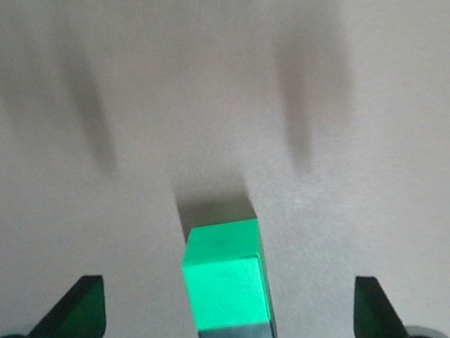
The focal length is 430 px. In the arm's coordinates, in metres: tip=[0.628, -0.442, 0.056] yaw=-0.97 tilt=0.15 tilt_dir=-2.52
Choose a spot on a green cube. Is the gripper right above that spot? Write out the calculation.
Green cube: pixel (223, 275)
Where the gripper would land: (230, 303)
Offset right in the picture ≈ -0.002 m
Offset up in the picture ≈ 0.013 m
Picture right, in the arm's axes = (cos(yaw), sin(yaw)) = (cos(-0.97), sin(-0.97)) = (0.565, -0.825)
Picture up, in the arm's axes = (-sin(yaw), cos(yaw)) = (0.825, 0.565)
Move = offset right * picture right + offset up * picture up = -0.002 * (0.565, -0.825) + 0.013 * (0.825, 0.565) = (0.010, 0.009) m
New position = tip + move = (0.628, -0.442) + (0.010, 0.009) = (0.638, -0.433) m
Length of the move = sqrt(0.010^2 + 0.009^2) = 0.013 m
Lined up (within 0.02 m)? 0.013 < 0.02, so yes
